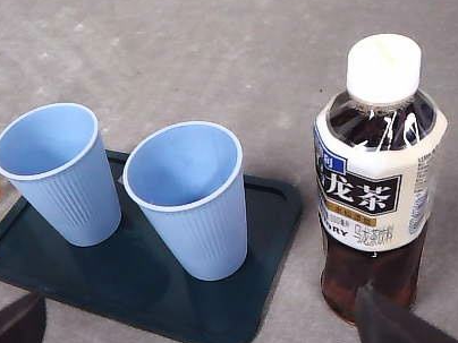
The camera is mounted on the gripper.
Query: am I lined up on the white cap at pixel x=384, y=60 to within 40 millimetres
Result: No
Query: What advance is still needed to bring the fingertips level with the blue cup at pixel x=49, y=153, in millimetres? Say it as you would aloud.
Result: Three hundred five millimetres
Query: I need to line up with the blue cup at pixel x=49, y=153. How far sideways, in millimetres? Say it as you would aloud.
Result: Left by one hundred twenty-seven millimetres
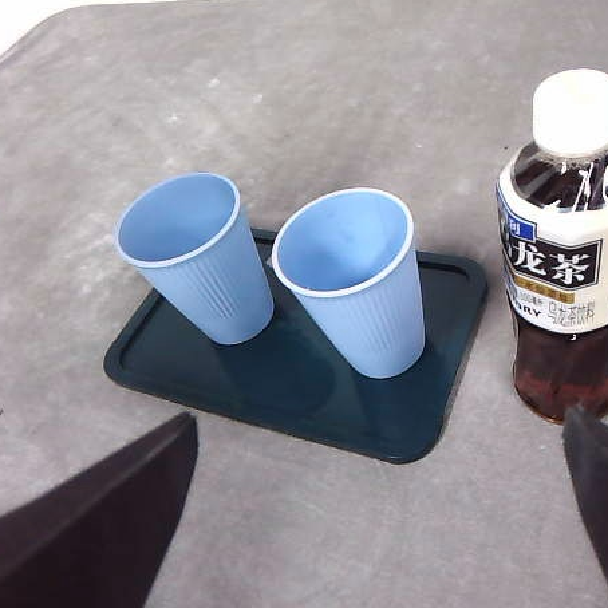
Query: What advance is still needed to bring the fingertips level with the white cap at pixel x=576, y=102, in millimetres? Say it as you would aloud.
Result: One hundred twenty-four millimetres
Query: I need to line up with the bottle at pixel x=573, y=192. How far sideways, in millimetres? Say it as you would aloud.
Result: Right by seventy-three millimetres
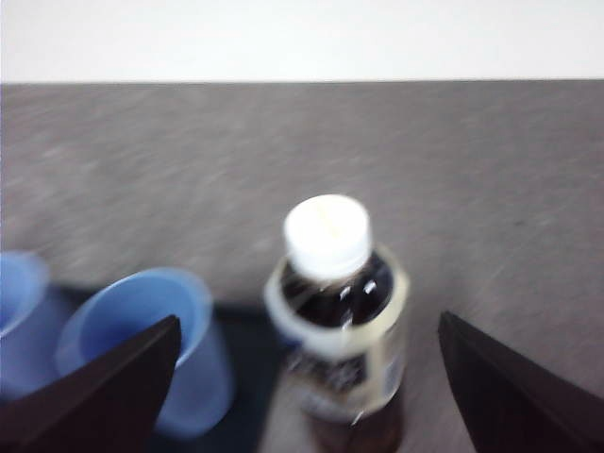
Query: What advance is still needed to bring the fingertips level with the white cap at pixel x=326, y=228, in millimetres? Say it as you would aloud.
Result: Thirty-eight millimetres
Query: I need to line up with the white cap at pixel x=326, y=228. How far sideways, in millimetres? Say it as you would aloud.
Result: Right by five millimetres
